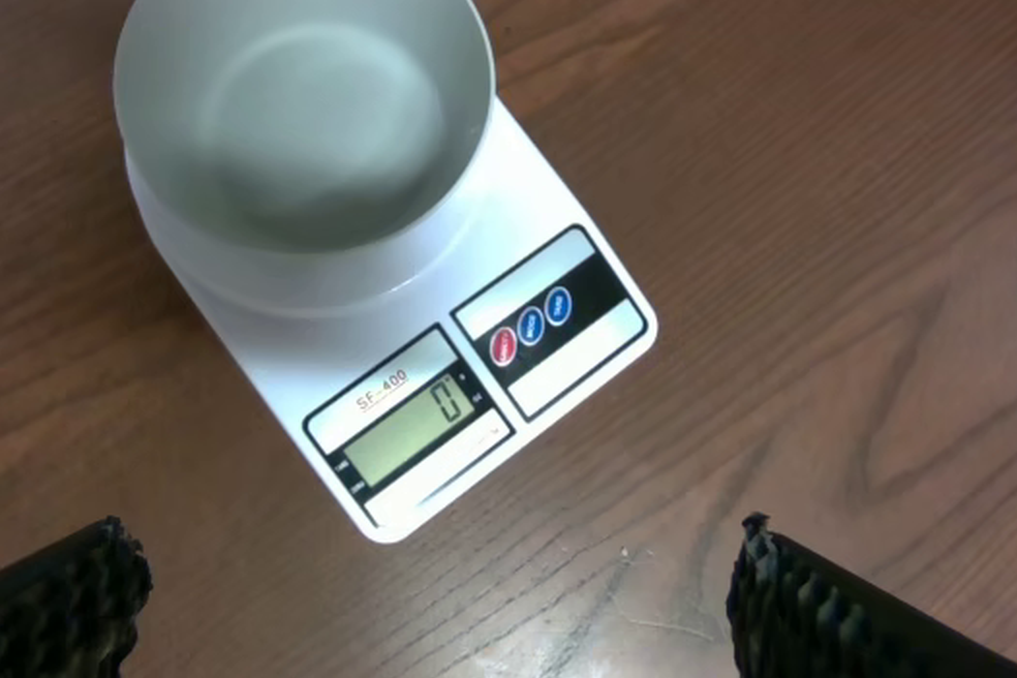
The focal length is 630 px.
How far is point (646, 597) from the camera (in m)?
0.265
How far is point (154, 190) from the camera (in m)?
0.187
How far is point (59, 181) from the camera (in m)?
0.271
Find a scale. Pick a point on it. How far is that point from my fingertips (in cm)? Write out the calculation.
Where the fingertips would meet: at (437, 568), depth ≈ 9.5 cm
Scale: at (413, 374), depth ≈ 25.0 cm
Forward = object depth - fingertip depth = 25.0 - 9.5 = 15.5 cm
Right of the fingertips ≈ -1.1 cm
Down from the fingertips ≈ -2.2 cm
Distance = sqrt(forward^2 + right^2 + down^2) = sqrt(15.5^2 + (-1.1)^2 + (-2.2)^2) = 15.7 cm
